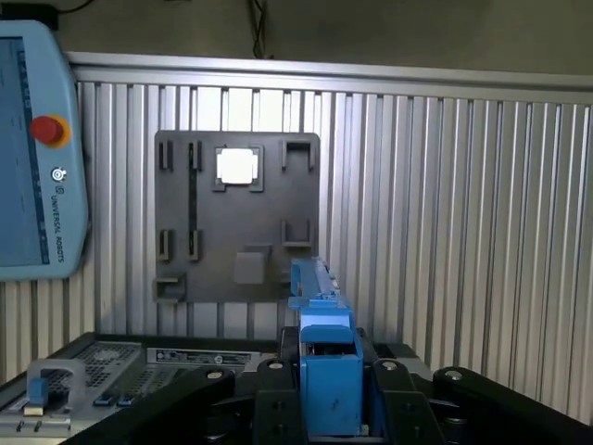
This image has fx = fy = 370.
Query: How far from the ribbed metal table at (463,233) is the grey holder plate at (236,270)?
Result: 31.7 cm or so.
Query: Distance from camera: which is greater, the disk at (328,380) or the ribbed metal table at (463,233)?
Result: The ribbed metal table is deeper.
Query: how far away is the small square silver chip at (236,167) from the spot at (426,208)
Result: Somewhere around 24.9 cm.
Query: Which one is closer to the lens, the small square silver chip at (236,167) or the grey holder plate at (236,270), in this image?
Result: The grey holder plate is nearer the lens.
Query: Who's farther from the camera here, the spot at (557,251) or the light-blue control pendant at (37,158)?
Result: The spot at (557,251) lies farther out.
Query: From the camera's viewpoint, is the spot at (54,423) closer in than the spot at (106,229)? True or false?
Result: true
Query: How far does the spot at (426,208) lie from the point of view of this shot?
Result: 47.5 cm, roughly.
